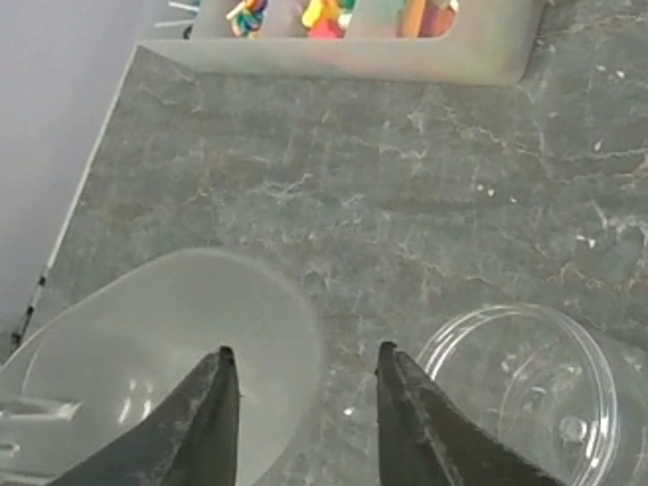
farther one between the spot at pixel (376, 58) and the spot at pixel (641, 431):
the spot at pixel (376, 58)
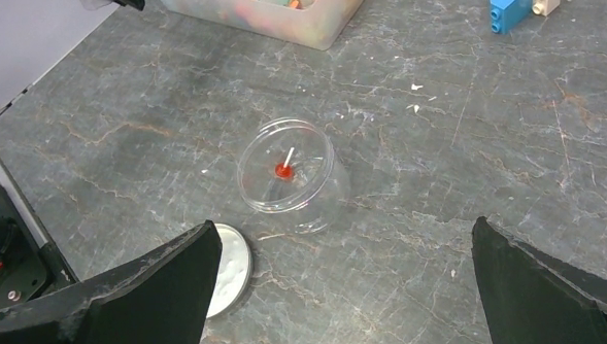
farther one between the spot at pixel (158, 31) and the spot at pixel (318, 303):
the spot at pixel (158, 31)
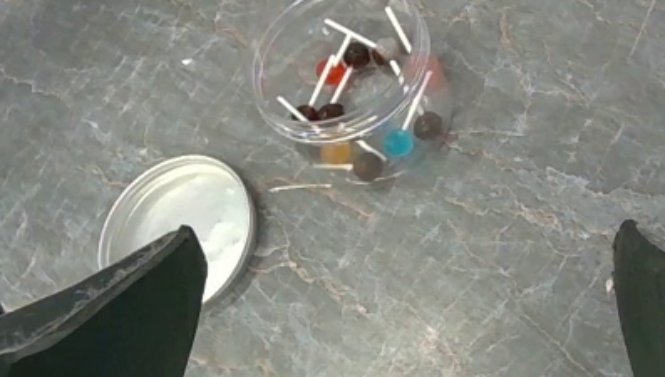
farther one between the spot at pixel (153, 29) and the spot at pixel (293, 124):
the spot at pixel (153, 29)
